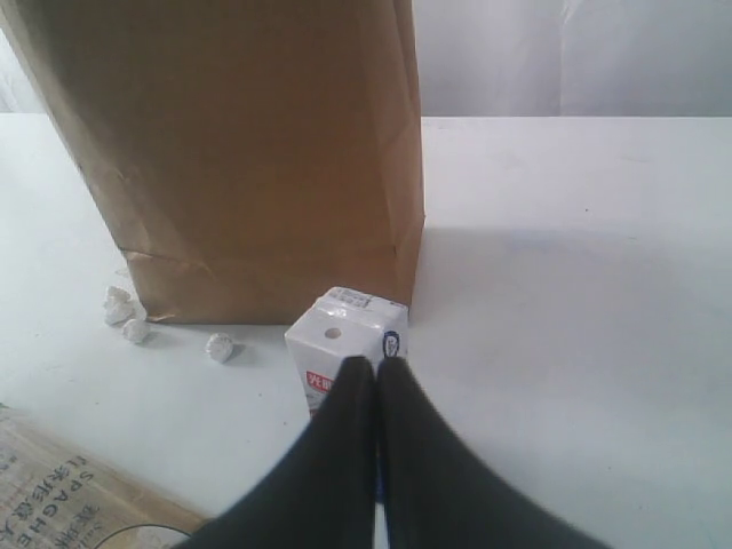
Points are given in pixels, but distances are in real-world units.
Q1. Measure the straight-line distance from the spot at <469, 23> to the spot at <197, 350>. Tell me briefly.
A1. I'd say 56.0 cm.

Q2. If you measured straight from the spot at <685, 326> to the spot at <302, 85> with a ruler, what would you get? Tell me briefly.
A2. It's about 28.3 cm.

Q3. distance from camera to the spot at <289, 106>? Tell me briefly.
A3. It's about 28.7 cm away.

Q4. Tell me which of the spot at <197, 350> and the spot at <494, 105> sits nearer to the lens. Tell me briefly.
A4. The spot at <197, 350> is in front.

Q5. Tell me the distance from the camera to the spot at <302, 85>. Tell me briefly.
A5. About 27.8 cm.

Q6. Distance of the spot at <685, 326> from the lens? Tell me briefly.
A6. It's about 36.5 cm away.

